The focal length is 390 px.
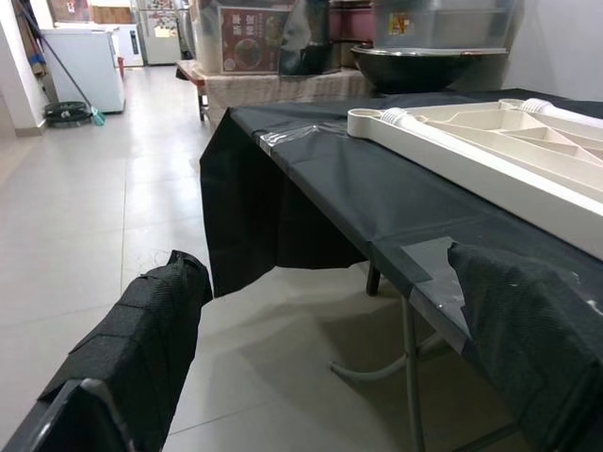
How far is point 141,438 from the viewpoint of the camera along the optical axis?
0.226 feet

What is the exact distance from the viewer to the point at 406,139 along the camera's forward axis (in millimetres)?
544

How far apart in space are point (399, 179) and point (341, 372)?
0.709 meters

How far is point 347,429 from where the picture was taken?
0.898 m

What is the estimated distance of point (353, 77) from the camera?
4.338ft

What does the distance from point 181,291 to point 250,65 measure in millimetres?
1273

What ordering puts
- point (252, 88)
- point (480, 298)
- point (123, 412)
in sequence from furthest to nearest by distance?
point (252, 88) > point (480, 298) > point (123, 412)

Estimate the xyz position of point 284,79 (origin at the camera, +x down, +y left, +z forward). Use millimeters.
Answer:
(-475, 81, 1255)

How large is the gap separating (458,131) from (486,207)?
204 millimetres

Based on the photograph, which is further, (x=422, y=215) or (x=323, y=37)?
(x=323, y=37)

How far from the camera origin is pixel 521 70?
3.490ft

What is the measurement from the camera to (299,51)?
1.246 m

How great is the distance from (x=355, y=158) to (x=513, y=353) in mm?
482

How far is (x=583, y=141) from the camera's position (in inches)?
21.15

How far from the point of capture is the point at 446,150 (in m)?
0.477

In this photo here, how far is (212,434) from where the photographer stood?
0.880 metres

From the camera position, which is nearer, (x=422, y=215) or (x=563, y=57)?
(x=422, y=215)

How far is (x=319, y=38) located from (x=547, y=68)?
0.692 metres

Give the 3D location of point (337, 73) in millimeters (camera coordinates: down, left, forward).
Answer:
(-522, -100, 1327)

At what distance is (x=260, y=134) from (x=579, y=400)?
2.016 ft

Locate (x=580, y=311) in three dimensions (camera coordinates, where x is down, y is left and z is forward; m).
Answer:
(0.015, -0.047, 0.067)

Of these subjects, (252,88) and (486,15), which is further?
(252,88)

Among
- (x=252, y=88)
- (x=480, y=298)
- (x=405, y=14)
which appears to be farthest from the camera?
(x=252, y=88)
